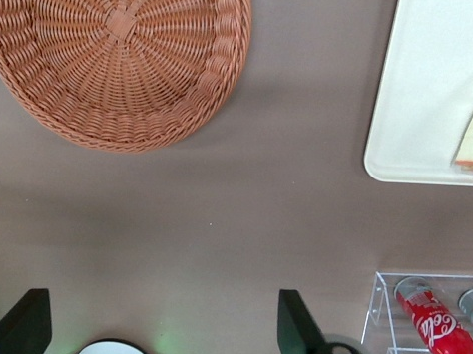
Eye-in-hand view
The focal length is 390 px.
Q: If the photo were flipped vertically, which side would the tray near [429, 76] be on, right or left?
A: right
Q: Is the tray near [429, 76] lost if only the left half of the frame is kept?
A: yes
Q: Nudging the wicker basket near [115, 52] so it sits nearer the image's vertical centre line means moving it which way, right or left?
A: right
